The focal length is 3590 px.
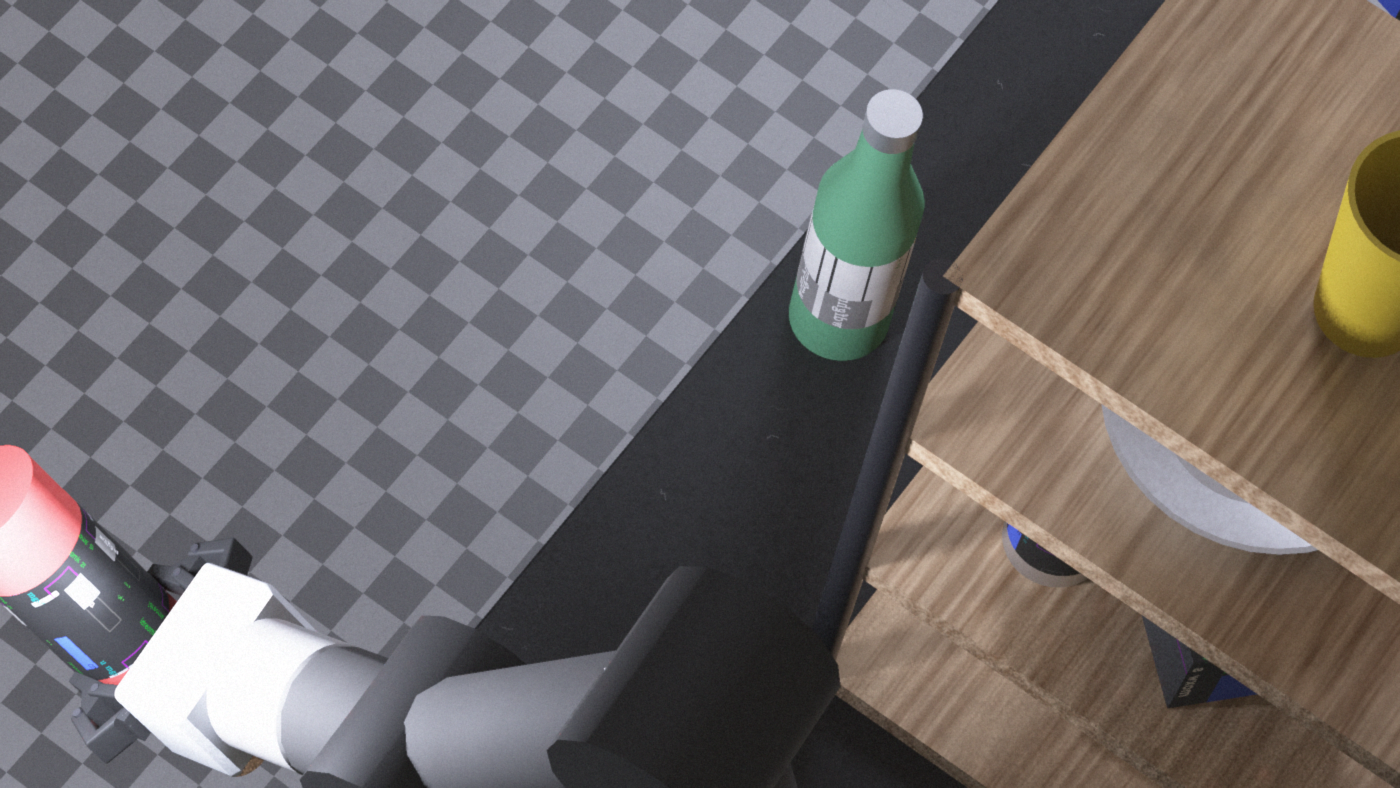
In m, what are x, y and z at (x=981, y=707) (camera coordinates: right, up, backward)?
(0.157, -0.174, -1.994)

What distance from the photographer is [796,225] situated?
9.819 ft

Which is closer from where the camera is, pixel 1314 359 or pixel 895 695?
pixel 1314 359

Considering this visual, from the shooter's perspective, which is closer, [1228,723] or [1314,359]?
[1314,359]

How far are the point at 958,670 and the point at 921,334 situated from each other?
427 mm

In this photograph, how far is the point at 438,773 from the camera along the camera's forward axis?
5.119 feet

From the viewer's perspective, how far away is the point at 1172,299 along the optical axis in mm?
1592

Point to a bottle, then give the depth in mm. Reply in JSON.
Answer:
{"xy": [73, 578], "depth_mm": 1717}

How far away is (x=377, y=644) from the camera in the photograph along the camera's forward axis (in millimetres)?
2790

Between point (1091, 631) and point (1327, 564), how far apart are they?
17.6 centimetres

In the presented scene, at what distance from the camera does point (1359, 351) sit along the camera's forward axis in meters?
1.584

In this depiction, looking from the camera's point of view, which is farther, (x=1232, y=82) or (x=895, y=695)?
(x=895, y=695)

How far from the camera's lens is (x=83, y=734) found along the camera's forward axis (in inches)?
68.16

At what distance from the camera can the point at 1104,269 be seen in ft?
5.237

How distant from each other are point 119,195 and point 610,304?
1.356ft

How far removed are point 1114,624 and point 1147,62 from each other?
343 millimetres

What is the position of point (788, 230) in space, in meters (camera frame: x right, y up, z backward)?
(0.074, 0.136, -2.990)

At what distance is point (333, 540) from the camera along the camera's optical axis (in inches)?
111.26
